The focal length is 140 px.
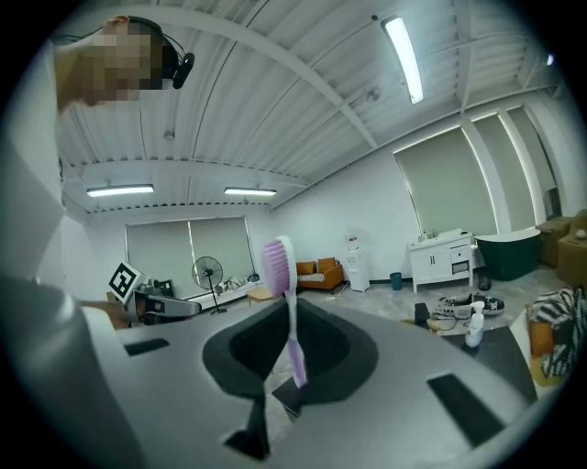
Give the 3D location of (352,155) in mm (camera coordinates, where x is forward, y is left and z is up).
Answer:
(2488, -1212, 1597)

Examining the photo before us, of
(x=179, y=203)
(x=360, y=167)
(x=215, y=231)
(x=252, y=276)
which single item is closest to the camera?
(x=360, y=167)

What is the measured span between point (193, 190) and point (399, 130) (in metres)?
4.204

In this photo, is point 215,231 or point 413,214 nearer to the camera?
point 413,214

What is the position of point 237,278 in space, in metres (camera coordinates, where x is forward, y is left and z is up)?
(3.721, 1.623, -1.325)

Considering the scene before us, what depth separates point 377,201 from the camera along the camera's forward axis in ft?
8.082

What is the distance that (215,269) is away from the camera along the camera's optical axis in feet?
9.812

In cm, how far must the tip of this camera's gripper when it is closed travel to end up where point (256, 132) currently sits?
211.3

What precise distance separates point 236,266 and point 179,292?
1.749 metres

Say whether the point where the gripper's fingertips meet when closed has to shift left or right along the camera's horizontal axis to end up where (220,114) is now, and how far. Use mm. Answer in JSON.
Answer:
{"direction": "left", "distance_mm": 806}

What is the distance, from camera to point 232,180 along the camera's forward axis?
2.702 metres

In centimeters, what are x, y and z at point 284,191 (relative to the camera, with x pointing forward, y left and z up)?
(403.4, 25.8, 123.5)

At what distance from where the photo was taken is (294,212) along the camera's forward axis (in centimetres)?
411.0

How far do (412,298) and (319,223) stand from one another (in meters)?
2.538

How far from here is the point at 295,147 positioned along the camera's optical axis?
6.945ft

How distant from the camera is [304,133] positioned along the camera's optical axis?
1820 millimetres

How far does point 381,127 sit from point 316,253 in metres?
3.125

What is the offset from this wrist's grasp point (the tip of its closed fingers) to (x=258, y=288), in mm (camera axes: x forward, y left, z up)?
(2791, 774, -1169)

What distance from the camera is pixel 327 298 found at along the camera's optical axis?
2.571m

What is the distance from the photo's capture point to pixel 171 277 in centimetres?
276.6

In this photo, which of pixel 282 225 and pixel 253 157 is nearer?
pixel 253 157

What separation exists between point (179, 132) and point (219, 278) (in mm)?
2972

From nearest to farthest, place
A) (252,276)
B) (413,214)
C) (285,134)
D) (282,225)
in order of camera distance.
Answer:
(285,134), (413,214), (252,276), (282,225)

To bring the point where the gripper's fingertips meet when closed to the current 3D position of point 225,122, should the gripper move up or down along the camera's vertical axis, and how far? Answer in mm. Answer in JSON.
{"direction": "up", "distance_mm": 1366}

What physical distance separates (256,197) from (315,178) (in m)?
1.812

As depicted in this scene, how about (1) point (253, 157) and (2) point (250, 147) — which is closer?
(2) point (250, 147)

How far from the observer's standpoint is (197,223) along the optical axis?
3.440 metres
